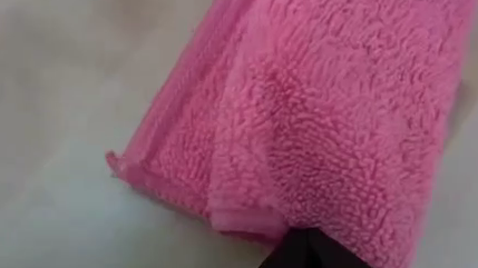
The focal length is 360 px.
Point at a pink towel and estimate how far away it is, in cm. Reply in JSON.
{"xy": [291, 134], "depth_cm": 9.8}
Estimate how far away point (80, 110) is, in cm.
10.2
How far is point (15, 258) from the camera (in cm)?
9.2
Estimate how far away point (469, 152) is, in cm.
13.6
